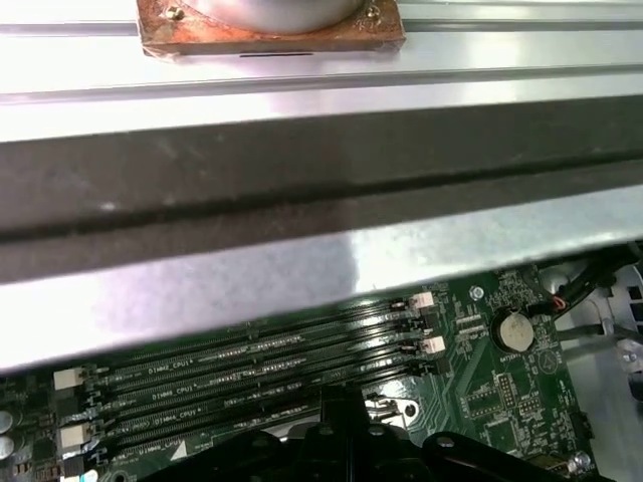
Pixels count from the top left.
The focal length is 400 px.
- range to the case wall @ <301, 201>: 3.8 cm
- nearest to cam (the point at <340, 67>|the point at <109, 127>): The point at <109, 127>
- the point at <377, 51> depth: 25.5 cm
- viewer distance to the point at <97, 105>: 20.6 cm
